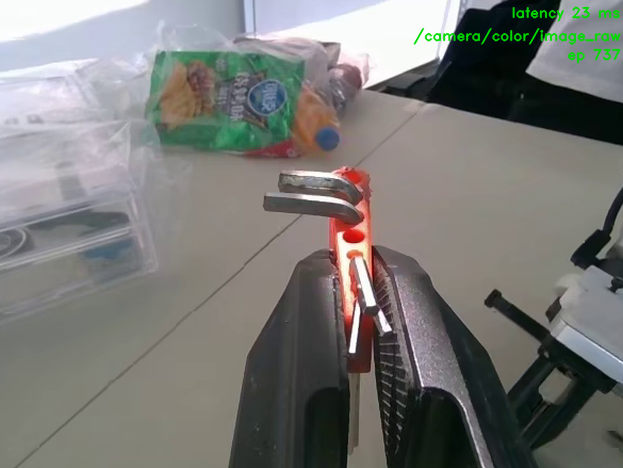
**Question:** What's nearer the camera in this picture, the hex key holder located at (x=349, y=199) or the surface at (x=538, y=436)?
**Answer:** The hex key holder located at (x=349, y=199)

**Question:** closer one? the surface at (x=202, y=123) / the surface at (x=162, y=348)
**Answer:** The surface at (x=162, y=348)

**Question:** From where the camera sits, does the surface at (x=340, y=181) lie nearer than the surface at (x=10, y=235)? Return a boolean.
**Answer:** True

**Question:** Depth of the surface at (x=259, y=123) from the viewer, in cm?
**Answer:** Roughly 52.0 centimetres

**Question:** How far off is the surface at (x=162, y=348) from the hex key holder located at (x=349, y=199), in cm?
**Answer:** Roughly 24.9 centimetres

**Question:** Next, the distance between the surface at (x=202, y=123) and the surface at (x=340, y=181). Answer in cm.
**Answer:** Roughly 47.4 centimetres

